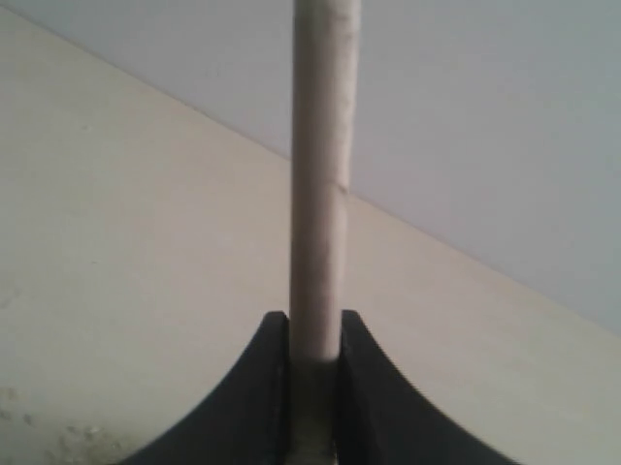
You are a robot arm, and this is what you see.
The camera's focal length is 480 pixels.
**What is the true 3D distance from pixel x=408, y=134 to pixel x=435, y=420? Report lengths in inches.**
Approximately 15.3 inches.

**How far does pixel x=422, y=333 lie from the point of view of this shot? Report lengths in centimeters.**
Its depth is about 34.9 centimeters.

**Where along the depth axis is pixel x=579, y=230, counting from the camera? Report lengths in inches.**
It's roughly 17.9 inches from the lens.

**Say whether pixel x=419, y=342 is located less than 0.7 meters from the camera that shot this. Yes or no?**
Yes

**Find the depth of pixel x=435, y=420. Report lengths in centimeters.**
The camera is 7.3 centimeters from pixel x=435, y=420.

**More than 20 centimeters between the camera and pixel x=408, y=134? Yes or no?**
Yes

